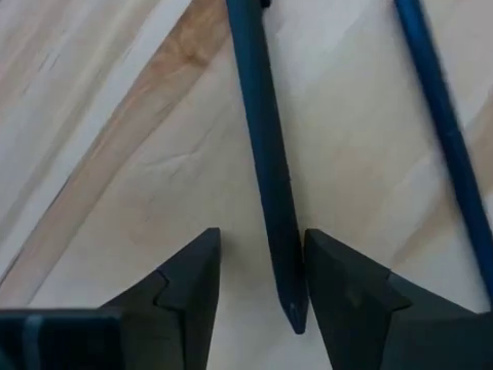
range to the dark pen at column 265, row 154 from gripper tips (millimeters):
30
